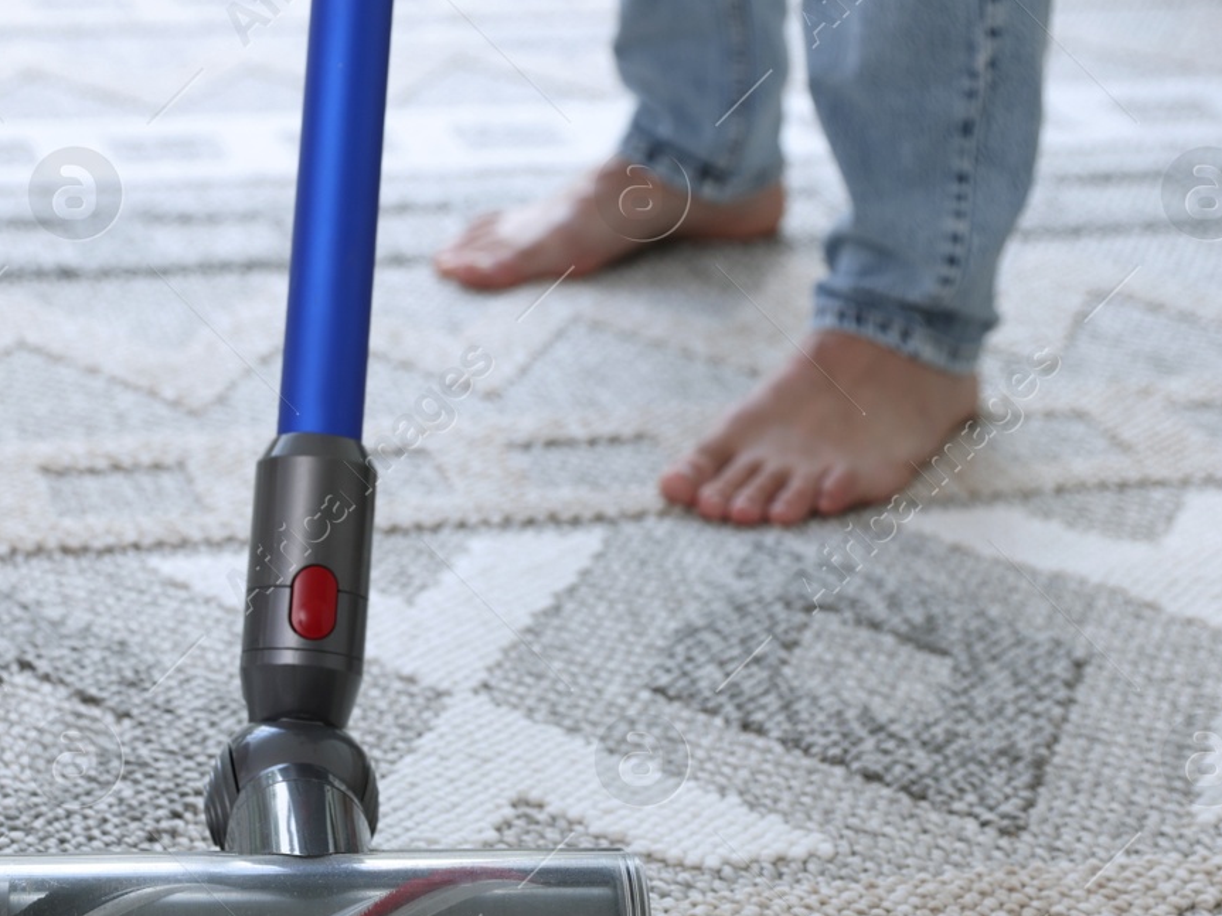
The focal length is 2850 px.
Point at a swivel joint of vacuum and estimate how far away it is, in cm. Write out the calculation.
Position in the image: (303, 659)
Opposite edges: (286, 854), (317, 436)
Span in the image = √((317 − 286)² + (854 − 436)²) = 419 px
Physical span ≈ 17.3 cm
Distance = focal length × physical span ÷ span in the image = 2850 × 17.3 ÷ 419 = 117.7 cm
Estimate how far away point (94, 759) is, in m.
1.287
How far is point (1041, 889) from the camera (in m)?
1.233
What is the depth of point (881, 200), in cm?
153.3
